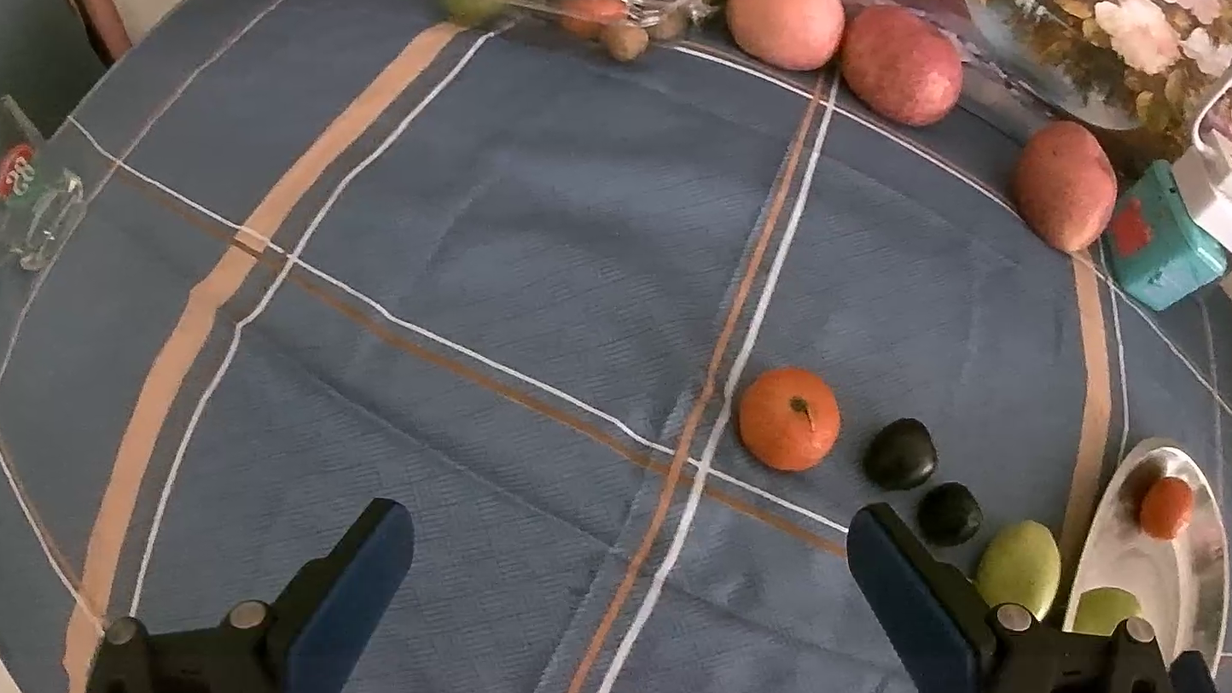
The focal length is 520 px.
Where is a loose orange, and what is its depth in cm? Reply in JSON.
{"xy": [790, 419], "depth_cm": 16.6}
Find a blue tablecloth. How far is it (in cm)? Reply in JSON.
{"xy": [490, 225], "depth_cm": 21.3}
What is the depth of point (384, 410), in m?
0.179
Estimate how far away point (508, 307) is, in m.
0.199
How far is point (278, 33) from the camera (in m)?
0.270
